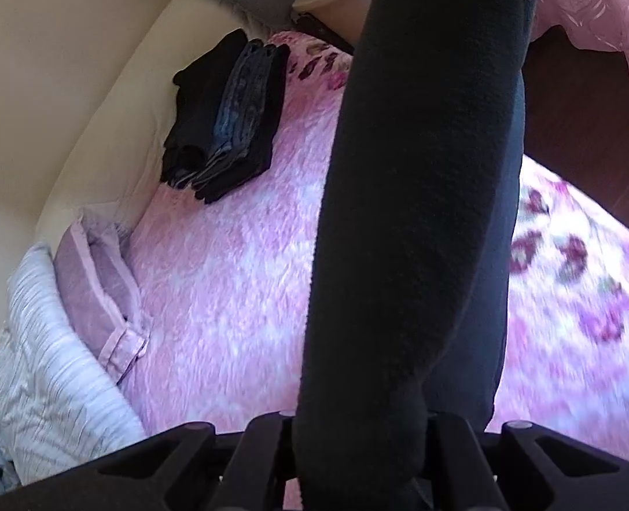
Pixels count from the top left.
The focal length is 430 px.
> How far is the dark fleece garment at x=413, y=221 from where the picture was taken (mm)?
82 mm.
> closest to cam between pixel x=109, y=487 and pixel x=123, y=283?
Pixel x=109, y=487.
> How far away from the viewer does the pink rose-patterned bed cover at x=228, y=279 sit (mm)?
850 mm.
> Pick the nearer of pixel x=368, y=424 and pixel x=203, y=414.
Pixel x=368, y=424.
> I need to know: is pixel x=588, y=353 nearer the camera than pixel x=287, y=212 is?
Yes.
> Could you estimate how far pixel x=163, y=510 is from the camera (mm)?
59 mm.
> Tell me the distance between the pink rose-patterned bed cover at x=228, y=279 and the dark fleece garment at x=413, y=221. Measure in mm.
793 mm.
